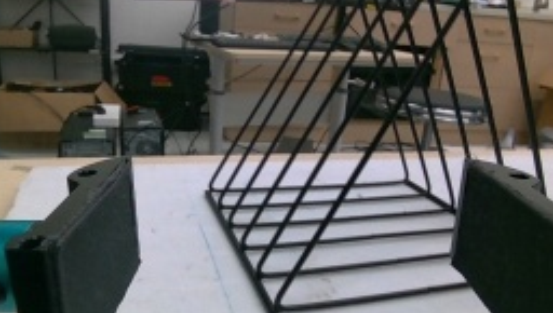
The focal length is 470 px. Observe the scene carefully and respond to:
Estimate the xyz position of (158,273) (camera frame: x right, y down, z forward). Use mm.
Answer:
(-68, 68, 267)

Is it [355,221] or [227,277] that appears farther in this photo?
[355,221]

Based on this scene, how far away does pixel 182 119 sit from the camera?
2.926 m

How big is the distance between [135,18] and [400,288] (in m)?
3.074

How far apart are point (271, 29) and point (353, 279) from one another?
8.223 ft

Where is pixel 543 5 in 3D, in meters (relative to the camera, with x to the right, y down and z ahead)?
(1.925, -1.094, 3.506)

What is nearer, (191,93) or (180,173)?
(180,173)

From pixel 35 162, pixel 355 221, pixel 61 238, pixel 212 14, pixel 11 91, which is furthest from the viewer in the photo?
pixel 11 91

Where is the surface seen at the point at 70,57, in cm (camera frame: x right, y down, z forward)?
(-135.3, -65.1, 300.7)

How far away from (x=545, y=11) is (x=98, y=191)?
3715 mm

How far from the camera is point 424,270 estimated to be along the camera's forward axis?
0.295 meters

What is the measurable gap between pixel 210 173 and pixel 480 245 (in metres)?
0.346

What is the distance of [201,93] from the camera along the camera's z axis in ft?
9.429

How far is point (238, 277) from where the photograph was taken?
0.889 ft

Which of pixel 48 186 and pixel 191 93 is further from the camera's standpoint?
pixel 191 93

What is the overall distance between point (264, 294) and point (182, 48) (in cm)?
270.9

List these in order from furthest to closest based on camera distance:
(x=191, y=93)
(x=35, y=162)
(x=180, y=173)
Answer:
(x=191, y=93) → (x=35, y=162) → (x=180, y=173)

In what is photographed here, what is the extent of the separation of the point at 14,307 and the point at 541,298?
0.086 m

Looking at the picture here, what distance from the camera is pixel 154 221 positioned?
330 mm

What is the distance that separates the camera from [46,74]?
9.876 ft

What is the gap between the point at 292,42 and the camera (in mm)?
1835

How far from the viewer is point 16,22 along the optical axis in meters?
2.937

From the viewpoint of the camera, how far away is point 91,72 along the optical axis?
3.057 metres
